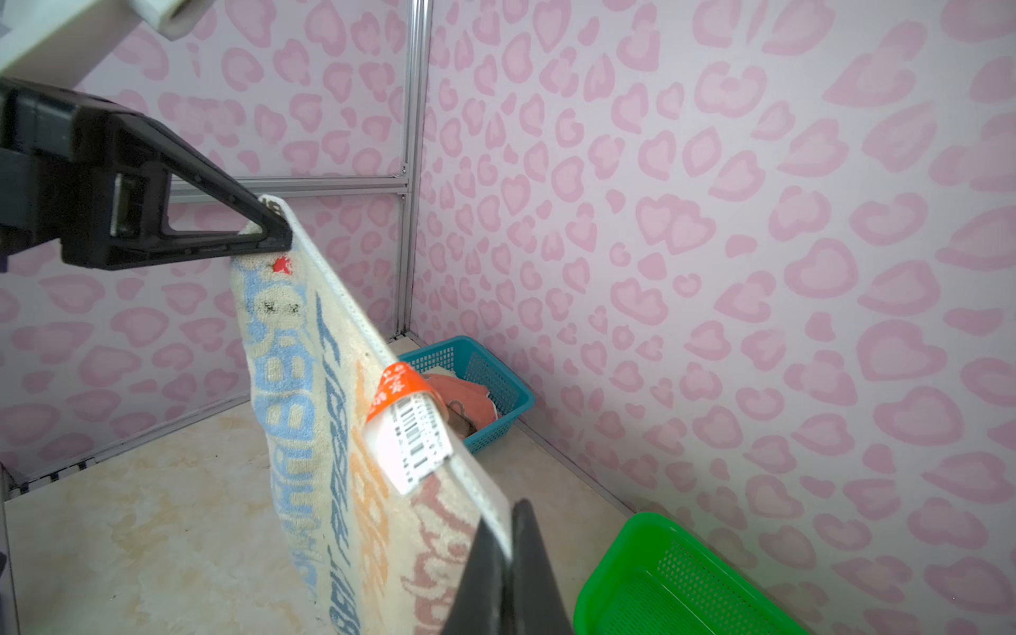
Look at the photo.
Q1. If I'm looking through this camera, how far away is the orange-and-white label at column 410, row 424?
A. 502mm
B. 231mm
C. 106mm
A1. C.

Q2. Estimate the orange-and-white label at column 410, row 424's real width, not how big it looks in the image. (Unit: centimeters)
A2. 2.9cm

